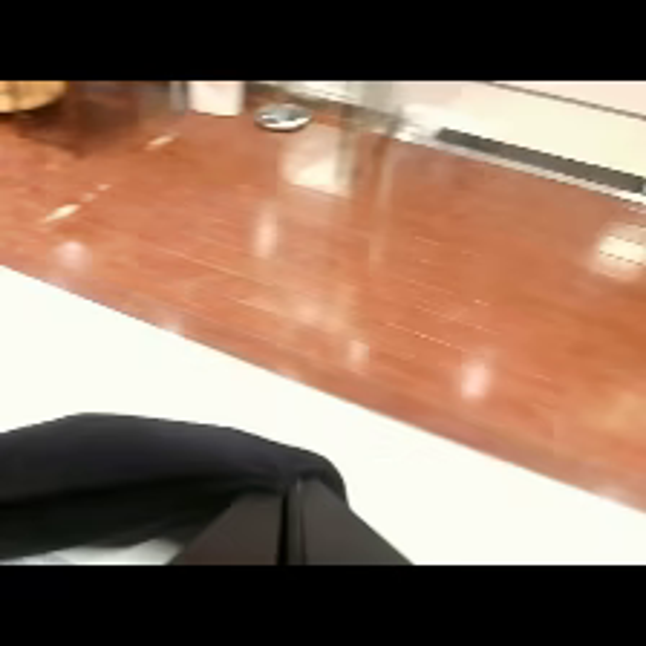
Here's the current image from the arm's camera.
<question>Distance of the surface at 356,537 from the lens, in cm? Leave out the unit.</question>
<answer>14.2</answer>
